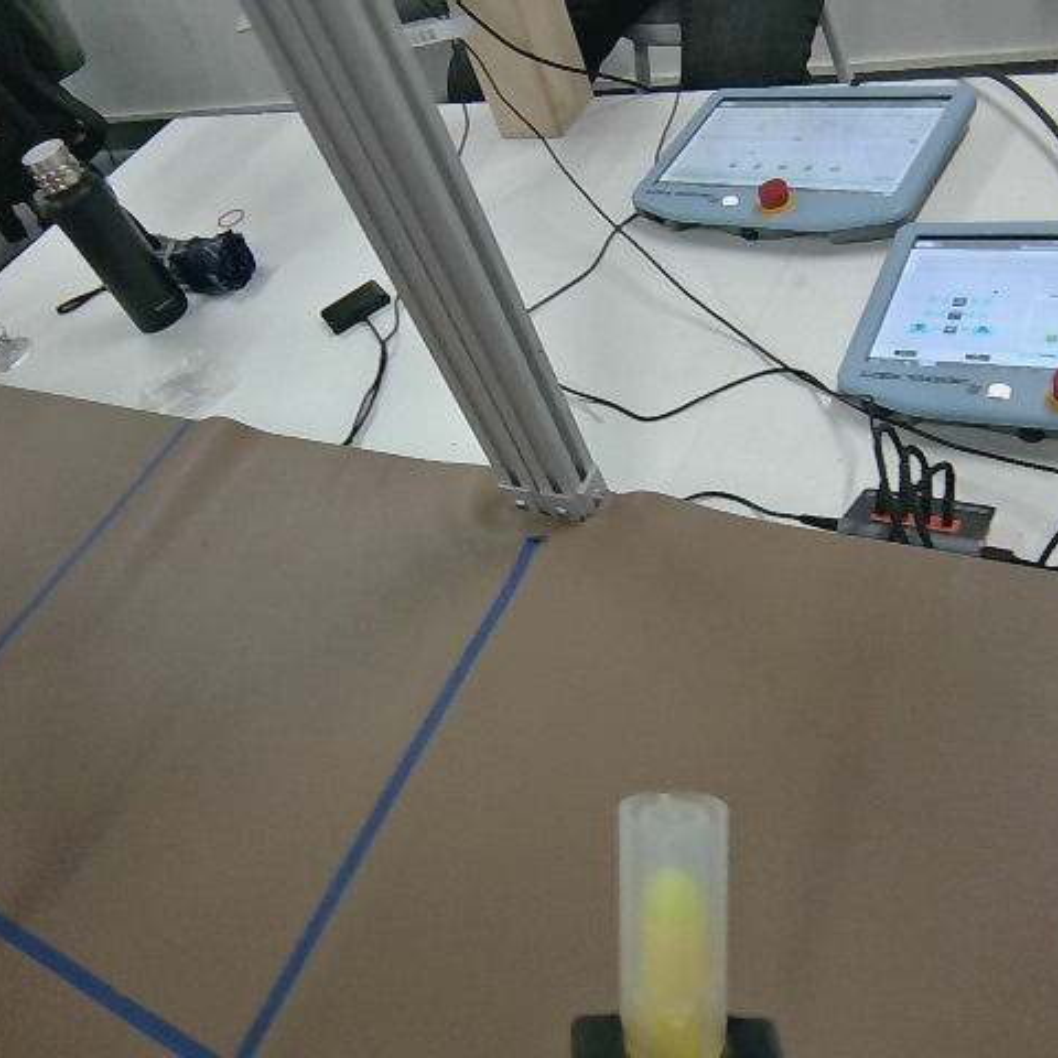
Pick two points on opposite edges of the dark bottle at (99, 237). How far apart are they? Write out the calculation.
Actual span ≈ 6.8 cm
Edge pixels: (82, 253), (127, 213)
Span in the image = √((127 − 82)² + (253 − 213)²) = 60 px
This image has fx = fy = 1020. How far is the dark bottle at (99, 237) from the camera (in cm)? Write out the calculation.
Distance from the camera = focal length × actual span / span in the image = 1020 × 6.8 / 60 = 115.6 cm
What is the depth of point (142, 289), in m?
1.208
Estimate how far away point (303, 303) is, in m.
1.188
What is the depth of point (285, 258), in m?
1.271
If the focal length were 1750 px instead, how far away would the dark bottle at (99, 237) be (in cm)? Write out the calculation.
Distance from the camera = focal length × actual span / span in the image = 1750 × 6.8 / 60 = 198.3 cm
